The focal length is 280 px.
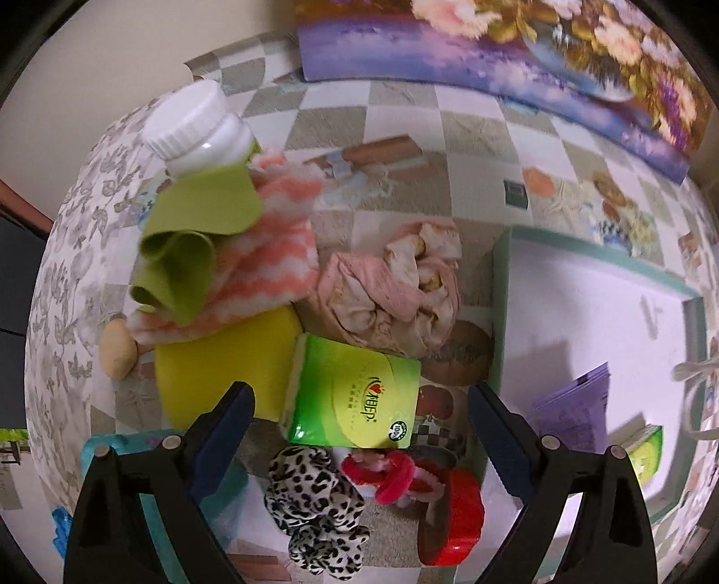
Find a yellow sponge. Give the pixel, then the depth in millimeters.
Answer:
(224, 359), 132 millimeters

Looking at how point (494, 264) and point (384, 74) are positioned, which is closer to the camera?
point (494, 264)

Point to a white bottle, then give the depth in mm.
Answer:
(197, 130), 96 mm

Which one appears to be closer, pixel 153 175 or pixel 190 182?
pixel 190 182

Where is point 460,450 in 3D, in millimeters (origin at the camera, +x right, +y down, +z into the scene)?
(61, 85, 142)

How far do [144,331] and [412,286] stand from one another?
151 millimetres

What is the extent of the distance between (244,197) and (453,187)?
14.4 centimetres

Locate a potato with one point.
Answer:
[116,351]

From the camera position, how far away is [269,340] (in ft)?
0.438

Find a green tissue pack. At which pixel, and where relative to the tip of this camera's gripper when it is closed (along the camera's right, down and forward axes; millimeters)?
(352, 395), offset (-2, 3, -15)

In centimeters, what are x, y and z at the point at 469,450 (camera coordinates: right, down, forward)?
(6.8, 8.6, 14.1)

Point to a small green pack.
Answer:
(647, 453)

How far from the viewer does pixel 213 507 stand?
97mm

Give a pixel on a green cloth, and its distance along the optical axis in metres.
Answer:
(188,252), 0.093 metres

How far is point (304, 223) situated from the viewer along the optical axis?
146 mm

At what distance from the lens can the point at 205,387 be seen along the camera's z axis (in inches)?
5.15

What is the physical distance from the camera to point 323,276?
14.8 centimetres

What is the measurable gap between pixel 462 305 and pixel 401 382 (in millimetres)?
64

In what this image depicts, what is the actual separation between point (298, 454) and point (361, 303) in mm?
83

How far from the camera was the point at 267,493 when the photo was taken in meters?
0.127

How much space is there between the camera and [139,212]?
0.670ft

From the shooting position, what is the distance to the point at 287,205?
0.111 metres

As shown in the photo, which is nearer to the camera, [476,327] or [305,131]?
[476,327]
